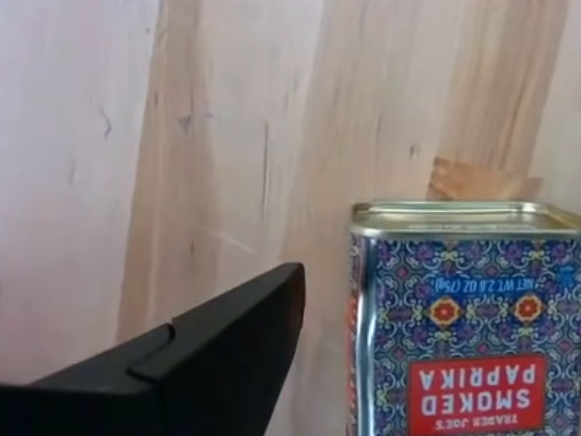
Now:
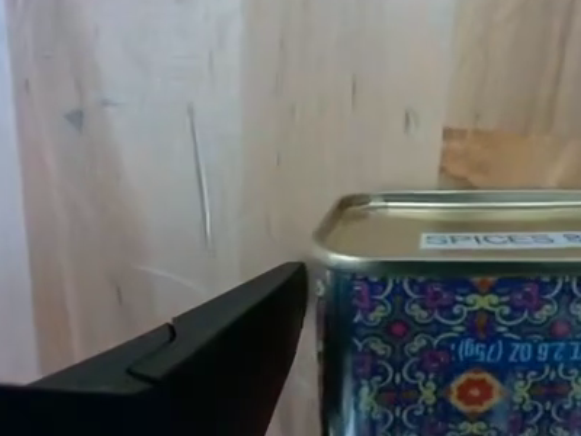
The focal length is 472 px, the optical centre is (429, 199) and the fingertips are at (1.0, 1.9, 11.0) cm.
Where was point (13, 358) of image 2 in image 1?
[101, 304]
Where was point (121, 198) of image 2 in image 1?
[207, 181]
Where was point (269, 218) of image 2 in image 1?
[309, 206]
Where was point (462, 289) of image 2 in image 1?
[438, 248]
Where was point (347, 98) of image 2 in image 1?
[374, 132]
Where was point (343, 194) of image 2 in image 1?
[357, 200]
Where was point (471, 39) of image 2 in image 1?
[458, 104]
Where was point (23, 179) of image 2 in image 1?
[139, 161]
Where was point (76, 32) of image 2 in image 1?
[197, 65]
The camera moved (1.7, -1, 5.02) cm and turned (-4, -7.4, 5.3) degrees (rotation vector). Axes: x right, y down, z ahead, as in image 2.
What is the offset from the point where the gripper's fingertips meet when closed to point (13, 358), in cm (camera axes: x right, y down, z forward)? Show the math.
Same point in image 1: (101, 304)
Lens distortion: small
Without the rotation = (101, 304) rotated by (4, 7.4, -5.3) degrees = (196, 288)
Disparity in x = 196 − 13 = 183 px
Pixels from centre = 196 − 429 = -233 px
Depth = (focal length × move right − pixels from centre × move ahead) / disparity = (472 × 1.7 − (-233) × 5.02) / 183 = (802.4 − (-1169.66)) / 183 = 1972.06 / 183 = 10.8 cm
Right of the camera = (x − centre x) × depth / focal length = (13 − 429) × 10.8 / 472 = -9.5 cm
Down from the camera = (y − centre y) × depth / focal length = (358 − 199) × 10.8 / 472 = 3.6 cm
From the fingertips = (right, down, depth) − fingertips = (-9.5, 3.6, 10.8) − (1.0, 1.9, 11.0) = (-10.5, 1.7, -0.2) cm
Between the fingers? no
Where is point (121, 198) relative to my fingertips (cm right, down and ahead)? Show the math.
Same point in image 1: (207, 181)
Lens distortion: small
Without the rotation = (207, 181) rotated by (4, 7.4, -5.3) degrees = (275, 167)
Disparity in x = 275 − 121 = 154 px
Pixels from centre = 275 − 429 = -154 px
Depth = (focal length × move right − pixels from centre × move ahead) / disparity = (472 × 1.7 − (-154) × 5.02) / 154 = (802.4 − (-773.08)) / 154 = 1575.48 / 154 = 10.2 cm
Right of the camera = (x − centre x) × depth / focal length = (121 − 429) × 10.2 / 472 = -6.7 cm
Down from the camera = (y − centre y) × depth / focal length = (198 − 199) × 10.2 / 472 = 0.0 cm
From the fingertips = (right, down, depth) − fingertips = (-6.7, 0.0, 10.2) − (1.0, 1.9, 11.0) = (-7.7, -1.9, -0.8) cm
Between the fingers? no
